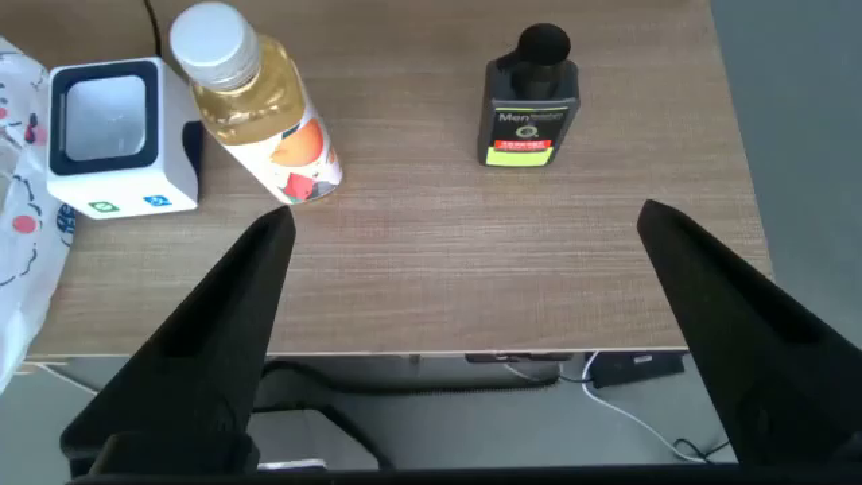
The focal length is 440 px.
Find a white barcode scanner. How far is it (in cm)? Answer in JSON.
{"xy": [116, 135], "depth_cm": 34.1}
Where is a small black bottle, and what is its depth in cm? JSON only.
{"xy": [529, 109], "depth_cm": 29.3}
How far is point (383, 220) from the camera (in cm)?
36.7
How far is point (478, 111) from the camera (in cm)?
39.3
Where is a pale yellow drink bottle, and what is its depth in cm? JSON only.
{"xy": [263, 115], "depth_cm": 24.6}
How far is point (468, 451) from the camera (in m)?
1.03
